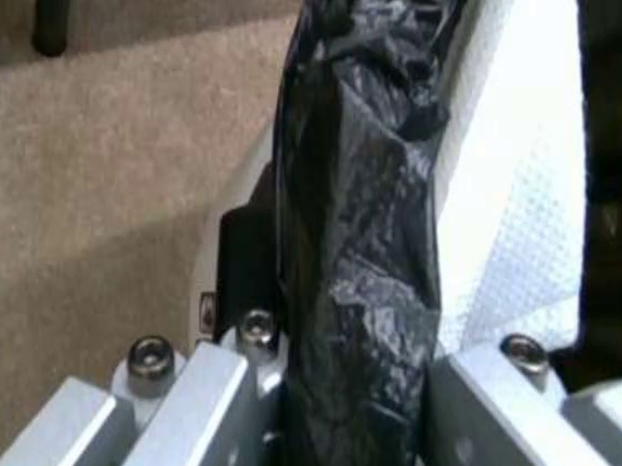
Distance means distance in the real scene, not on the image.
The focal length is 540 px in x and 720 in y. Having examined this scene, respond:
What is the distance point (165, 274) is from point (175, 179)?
0.063 metres

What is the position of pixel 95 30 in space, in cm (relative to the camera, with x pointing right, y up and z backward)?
(-18.6, 13.1, -43.2)

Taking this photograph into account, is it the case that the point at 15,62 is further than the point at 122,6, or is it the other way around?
the point at 122,6

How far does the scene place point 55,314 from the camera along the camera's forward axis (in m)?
0.371

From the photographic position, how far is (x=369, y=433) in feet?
0.303

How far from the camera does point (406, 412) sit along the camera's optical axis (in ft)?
0.305

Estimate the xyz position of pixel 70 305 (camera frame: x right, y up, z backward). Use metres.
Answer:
(-0.180, -0.041, -0.378)

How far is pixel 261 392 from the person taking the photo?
95 millimetres

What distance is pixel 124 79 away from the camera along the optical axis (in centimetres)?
43.6

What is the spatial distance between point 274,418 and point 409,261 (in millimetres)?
32

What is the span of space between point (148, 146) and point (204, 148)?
5.1 centimetres

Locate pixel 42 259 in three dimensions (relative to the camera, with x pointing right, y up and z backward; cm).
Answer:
(-20.1, -1.5, -37.4)

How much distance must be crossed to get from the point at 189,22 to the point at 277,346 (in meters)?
0.426

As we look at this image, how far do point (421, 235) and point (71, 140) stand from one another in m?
0.378

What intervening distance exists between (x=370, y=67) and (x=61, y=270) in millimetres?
349

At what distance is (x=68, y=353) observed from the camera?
1.215 ft

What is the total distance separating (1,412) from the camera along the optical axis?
341 mm

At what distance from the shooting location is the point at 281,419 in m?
0.099

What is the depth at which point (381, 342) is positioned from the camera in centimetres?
9.2
